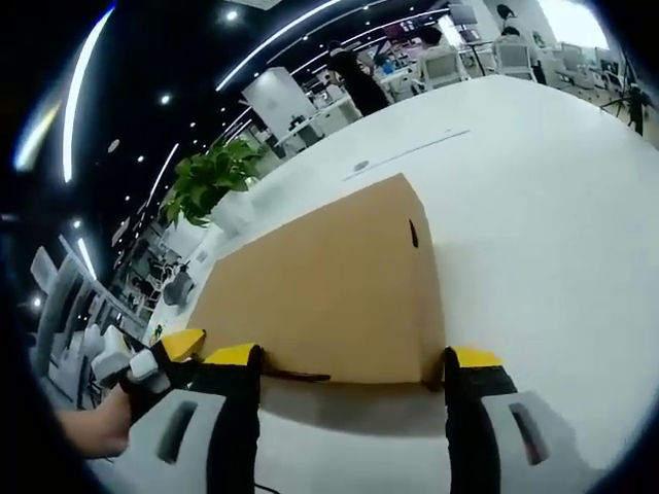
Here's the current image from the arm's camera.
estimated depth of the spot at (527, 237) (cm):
15.5
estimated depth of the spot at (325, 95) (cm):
450.6
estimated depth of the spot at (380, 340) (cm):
9.0
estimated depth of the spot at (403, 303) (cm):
9.7
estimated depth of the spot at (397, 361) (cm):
8.0
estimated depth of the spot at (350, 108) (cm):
277.3
